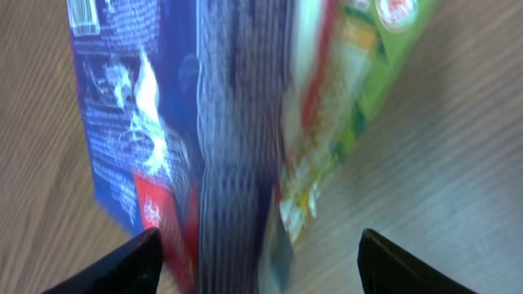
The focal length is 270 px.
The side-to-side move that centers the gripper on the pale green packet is 4.3 cm right.
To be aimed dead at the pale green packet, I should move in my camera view up.
